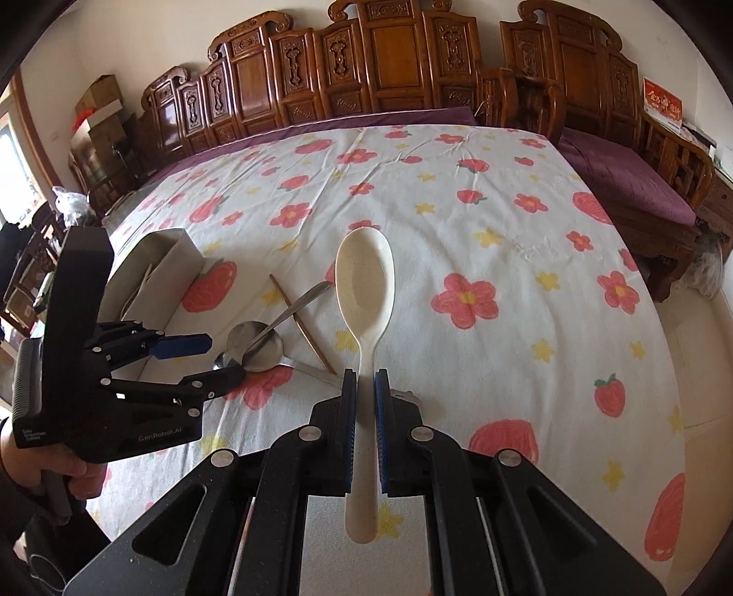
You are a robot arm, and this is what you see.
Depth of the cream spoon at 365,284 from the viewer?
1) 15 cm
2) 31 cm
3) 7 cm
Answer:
1
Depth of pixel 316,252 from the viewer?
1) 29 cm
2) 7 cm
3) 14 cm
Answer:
1
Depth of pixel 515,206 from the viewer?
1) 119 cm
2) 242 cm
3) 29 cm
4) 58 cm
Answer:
3
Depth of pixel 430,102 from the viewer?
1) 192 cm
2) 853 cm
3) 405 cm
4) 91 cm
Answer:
4
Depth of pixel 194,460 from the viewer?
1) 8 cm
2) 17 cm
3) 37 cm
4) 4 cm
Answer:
2
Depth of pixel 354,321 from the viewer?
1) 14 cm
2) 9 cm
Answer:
1
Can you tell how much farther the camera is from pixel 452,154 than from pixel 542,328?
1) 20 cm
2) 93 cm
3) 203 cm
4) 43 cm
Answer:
1
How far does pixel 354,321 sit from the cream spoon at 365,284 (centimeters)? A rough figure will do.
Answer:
2 cm
